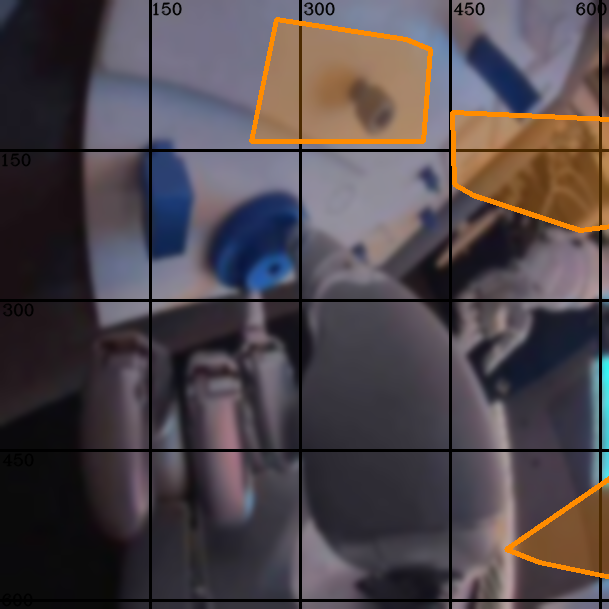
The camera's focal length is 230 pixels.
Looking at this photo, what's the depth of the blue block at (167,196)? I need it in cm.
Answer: Looks like 5 centimeters.
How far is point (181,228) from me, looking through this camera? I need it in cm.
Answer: About 6 centimeters from the camera.
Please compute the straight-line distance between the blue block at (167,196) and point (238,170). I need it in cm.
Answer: Roughly 4 centimeters.
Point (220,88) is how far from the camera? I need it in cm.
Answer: Depth: 5 centimeters.
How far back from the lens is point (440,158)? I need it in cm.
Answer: Maybe 18 centimeters.
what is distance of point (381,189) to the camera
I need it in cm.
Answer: Approximately 17 centimeters.
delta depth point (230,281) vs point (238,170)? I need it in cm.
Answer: 4 centimeters more distance.
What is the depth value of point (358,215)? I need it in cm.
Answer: Its depth is about 19 centimeters.
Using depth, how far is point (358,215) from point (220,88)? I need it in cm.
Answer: Roughly 15 centimeters in a straight line.
